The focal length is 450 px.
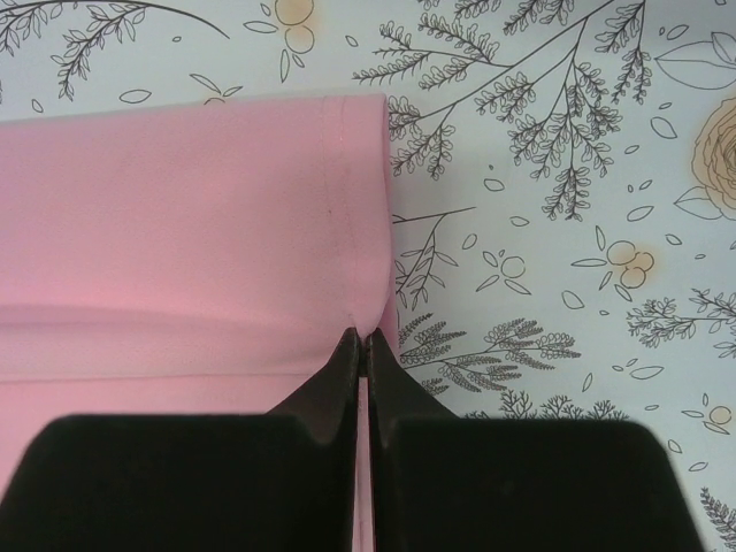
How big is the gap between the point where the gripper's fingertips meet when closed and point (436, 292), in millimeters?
32

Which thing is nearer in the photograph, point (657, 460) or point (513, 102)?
point (657, 460)

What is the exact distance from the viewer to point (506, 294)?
0.523 ft

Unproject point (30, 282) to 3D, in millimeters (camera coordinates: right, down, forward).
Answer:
(-123, 0, 163)

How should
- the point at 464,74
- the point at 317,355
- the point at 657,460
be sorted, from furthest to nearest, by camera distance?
the point at 317,355 → the point at 464,74 → the point at 657,460

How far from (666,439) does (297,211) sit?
6.25 inches

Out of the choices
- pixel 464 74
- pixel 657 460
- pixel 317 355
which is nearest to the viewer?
pixel 657 460

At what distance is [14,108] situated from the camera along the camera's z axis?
6.24 inches

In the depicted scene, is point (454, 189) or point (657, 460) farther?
point (454, 189)

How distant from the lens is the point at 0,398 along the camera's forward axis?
180 mm

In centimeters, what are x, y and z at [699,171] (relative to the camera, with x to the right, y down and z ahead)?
(10.9, -3.6, 14.7)

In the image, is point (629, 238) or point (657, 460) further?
point (629, 238)

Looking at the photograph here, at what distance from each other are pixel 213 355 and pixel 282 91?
9.8cm

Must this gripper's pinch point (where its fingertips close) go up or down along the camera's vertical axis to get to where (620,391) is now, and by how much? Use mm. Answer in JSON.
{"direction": "down", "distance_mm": 21}

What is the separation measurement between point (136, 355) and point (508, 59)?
168mm

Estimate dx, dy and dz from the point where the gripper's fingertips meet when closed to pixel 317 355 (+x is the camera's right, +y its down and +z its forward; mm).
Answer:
(-17, 8, 17)

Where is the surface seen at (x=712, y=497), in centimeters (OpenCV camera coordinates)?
(13.0, 8.2, 16.9)

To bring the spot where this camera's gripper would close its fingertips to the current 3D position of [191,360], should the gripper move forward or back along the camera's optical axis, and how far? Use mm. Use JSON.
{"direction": "forward", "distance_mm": 20}

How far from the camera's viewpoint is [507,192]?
15.3 centimetres

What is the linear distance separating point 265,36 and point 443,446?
0.153 m

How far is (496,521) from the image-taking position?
30mm

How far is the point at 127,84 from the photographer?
15.4 cm

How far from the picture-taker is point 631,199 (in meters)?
0.150

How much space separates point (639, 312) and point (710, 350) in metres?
0.029

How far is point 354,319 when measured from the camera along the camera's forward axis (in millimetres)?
162

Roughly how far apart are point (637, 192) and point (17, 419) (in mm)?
249

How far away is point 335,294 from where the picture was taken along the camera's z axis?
6.33 inches
